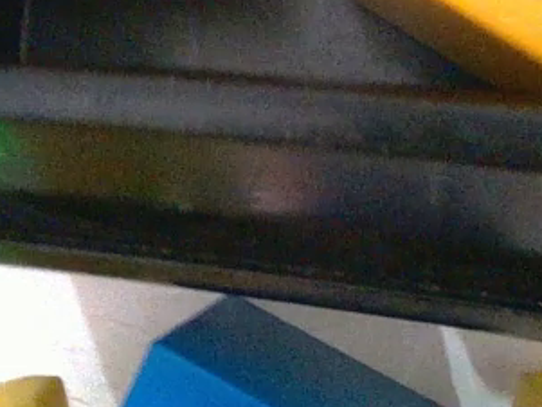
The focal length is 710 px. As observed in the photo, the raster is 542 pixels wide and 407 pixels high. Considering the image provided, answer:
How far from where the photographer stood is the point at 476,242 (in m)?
0.06

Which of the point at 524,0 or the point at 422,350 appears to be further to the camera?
the point at 422,350

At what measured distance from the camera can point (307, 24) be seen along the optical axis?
103 mm

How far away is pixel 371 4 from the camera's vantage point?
9.4cm

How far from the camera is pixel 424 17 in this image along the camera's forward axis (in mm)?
80

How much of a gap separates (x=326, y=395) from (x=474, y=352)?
1.05 inches

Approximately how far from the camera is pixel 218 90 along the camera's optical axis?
0.06 m

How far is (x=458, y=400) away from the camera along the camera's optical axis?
0.334 ft

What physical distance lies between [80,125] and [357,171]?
0.085 ft

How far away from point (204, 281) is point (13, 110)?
2.6cm

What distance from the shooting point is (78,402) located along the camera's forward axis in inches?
4.46

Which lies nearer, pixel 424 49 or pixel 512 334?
pixel 512 334

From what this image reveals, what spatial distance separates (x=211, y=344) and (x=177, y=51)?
4.6cm

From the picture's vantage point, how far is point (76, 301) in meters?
0.11

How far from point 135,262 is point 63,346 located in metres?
0.05

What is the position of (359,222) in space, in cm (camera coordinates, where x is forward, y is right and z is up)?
(6.6, 0.8, -0.2)

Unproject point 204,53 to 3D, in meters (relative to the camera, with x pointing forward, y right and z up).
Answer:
(0.106, -0.010, 0.023)

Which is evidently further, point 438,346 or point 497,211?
point 438,346

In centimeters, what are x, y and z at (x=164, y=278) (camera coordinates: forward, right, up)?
(7.6, -1.1, -0.8)

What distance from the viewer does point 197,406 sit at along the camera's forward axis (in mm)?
78
